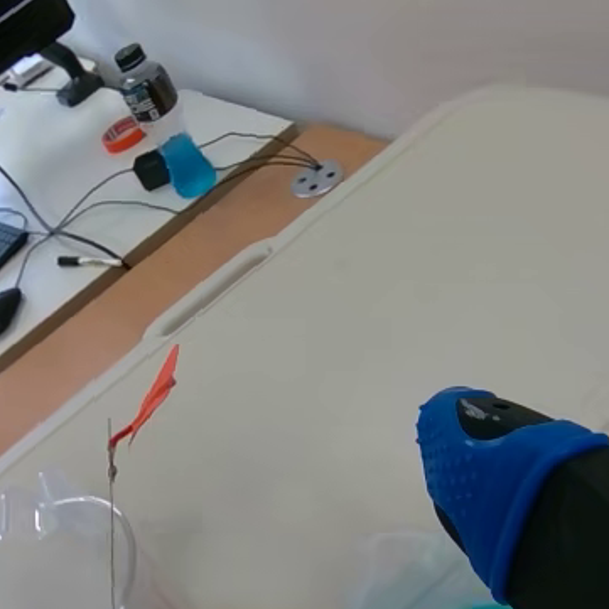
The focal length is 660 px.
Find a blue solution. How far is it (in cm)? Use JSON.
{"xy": [193, 174], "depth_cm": 97.8}
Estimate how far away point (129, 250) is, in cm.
96.9
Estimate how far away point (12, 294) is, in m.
1.008
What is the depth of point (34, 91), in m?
1.609
